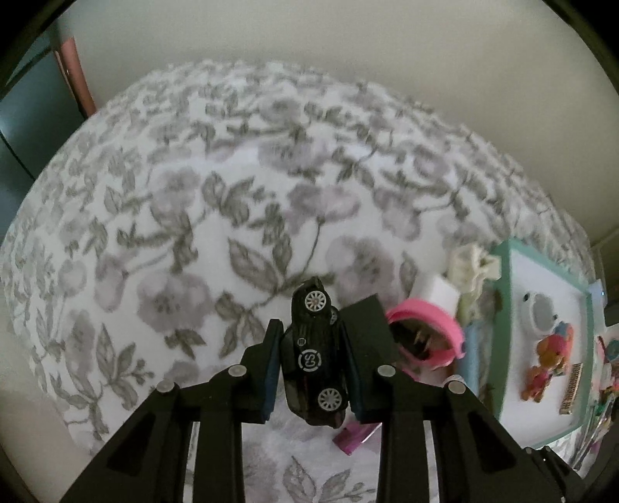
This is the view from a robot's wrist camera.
(1) The spot at pixel column 385, row 239 and the spot at pixel column 260, row 358: which is further from the camera?
Solution: The spot at pixel column 385, row 239.
(2) Tell me how far into the scene the spot at pixel column 340, row 331 sits, measured from the camera.
Solution: Approximately 104 millimeters.
(3) how far away is the black toy car at column 313, row 356 from the camera in this shot
Solution: Approximately 96 millimeters.
